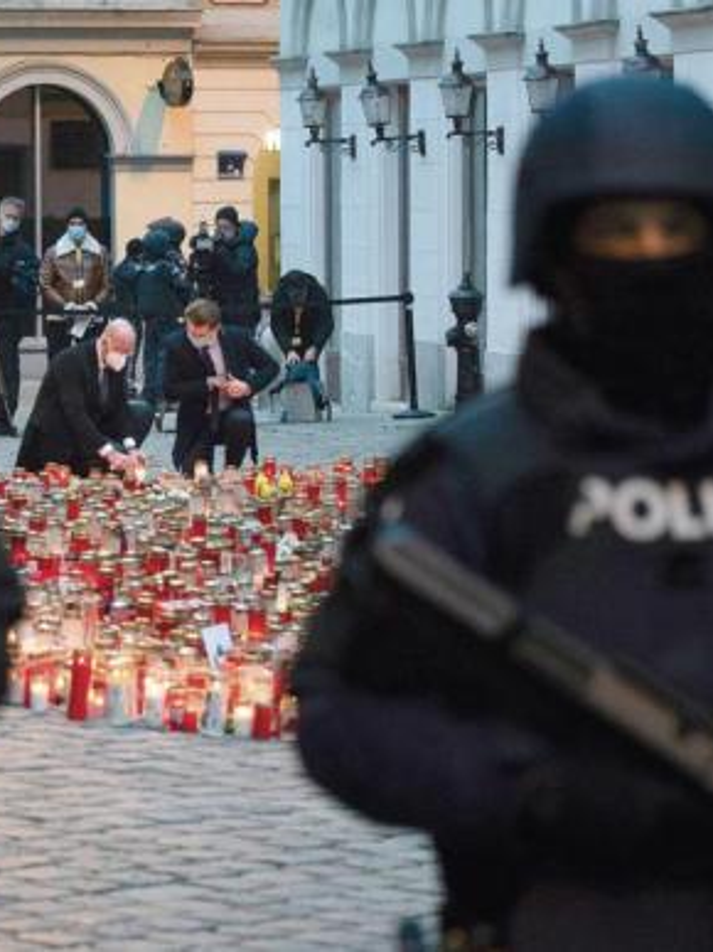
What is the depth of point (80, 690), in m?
14.320
